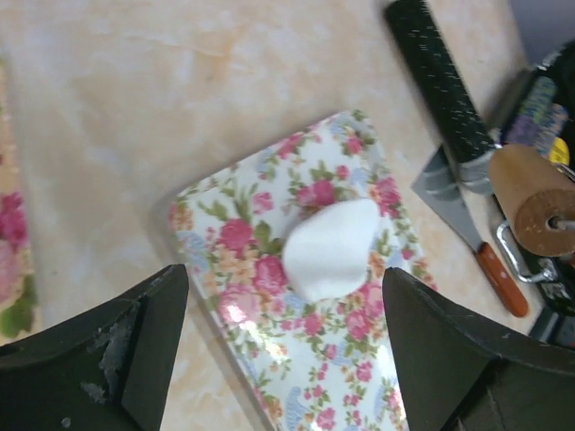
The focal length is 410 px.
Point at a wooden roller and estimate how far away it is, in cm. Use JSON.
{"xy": [540, 198], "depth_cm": 15.9}
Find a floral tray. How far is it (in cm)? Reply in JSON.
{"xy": [310, 347], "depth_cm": 31.6}
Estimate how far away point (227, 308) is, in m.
0.28
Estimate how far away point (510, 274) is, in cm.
52.8
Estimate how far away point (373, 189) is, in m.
0.38
